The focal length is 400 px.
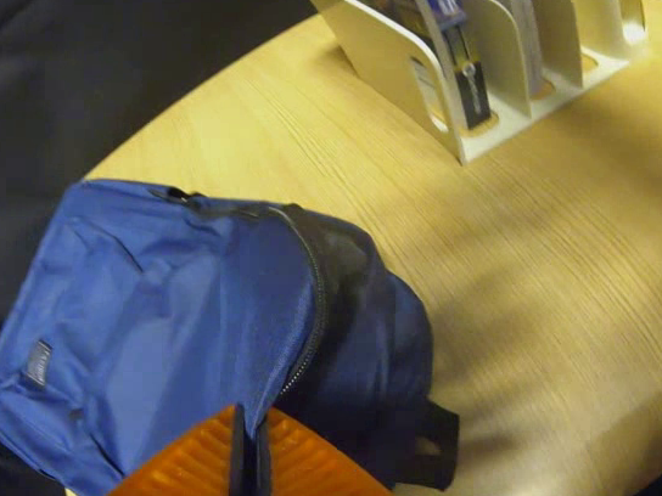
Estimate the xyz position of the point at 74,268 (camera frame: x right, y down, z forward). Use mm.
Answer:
(-252, 23, 325)

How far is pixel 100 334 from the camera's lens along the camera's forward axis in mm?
281

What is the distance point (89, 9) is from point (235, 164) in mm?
355

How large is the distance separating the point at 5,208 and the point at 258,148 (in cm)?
52.0

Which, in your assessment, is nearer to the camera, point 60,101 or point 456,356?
point 456,356

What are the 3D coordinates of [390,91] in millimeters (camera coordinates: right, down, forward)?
(72, -190, 392)

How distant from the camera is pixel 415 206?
347mm

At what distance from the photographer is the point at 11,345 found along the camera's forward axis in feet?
0.92

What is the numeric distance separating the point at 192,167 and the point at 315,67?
245 millimetres

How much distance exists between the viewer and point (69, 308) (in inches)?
11.83

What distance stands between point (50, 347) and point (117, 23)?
51.8 centimetres

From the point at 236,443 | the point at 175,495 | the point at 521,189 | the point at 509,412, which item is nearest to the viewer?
the point at 175,495

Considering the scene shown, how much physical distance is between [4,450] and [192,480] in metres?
0.66

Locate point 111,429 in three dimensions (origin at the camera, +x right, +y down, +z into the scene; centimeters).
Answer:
(-16.0, 16.2, 23.3)

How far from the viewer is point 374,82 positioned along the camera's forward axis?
0.42 metres

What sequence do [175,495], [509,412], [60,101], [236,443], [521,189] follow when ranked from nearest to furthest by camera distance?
1. [175,495]
2. [236,443]
3. [509,412]
4. [521,189]
5. [60,101]

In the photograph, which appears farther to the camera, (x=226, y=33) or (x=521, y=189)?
(x=226, y=33)

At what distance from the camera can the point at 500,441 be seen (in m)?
0.23

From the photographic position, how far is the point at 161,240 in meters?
0.32

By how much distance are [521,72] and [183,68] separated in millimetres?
526

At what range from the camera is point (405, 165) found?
0.38 meters

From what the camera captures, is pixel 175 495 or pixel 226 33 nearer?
pixel 175 495

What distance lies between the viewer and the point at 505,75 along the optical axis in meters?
0.29
